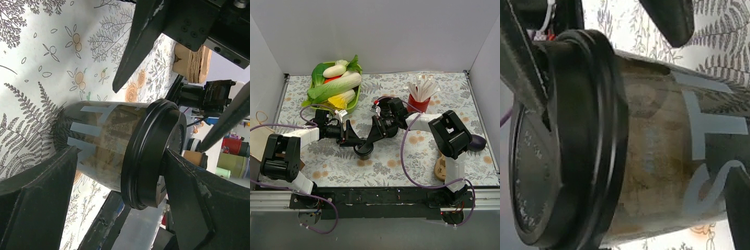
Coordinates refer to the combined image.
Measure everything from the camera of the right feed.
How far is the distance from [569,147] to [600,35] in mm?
41

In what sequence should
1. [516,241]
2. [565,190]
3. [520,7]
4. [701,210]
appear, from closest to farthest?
[565,190] < [701,210] < [520,7] < [516,241]

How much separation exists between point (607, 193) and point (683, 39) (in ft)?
0.26

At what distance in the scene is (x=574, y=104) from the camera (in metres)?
0.13

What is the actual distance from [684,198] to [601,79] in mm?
53

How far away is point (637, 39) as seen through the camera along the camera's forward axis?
30.9 centimetres

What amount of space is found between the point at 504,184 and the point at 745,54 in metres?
0.53

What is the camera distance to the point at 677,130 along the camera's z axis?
14.9cm

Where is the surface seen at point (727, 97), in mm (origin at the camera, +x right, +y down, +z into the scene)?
(42, -11, 177)

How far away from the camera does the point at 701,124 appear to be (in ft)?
0.52

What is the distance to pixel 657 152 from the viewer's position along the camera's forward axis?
144 mm

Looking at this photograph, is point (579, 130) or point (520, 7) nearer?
point (579, 130)

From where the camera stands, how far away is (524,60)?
13.9 cm

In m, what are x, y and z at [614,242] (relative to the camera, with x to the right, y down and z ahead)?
(-0.004, 0.041, 0.151)

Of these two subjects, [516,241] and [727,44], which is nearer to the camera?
[727,44]

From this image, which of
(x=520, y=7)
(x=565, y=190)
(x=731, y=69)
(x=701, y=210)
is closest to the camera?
(x=565, y=190)

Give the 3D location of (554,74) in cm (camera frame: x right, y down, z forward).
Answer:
(-2.3, -1.6, 13.6)

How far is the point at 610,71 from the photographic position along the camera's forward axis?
138 mm

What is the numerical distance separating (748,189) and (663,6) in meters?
0.09

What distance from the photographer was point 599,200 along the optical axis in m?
0.13

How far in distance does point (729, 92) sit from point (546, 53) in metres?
0.08

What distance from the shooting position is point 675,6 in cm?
17.3

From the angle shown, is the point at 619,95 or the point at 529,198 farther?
the point at 529,198
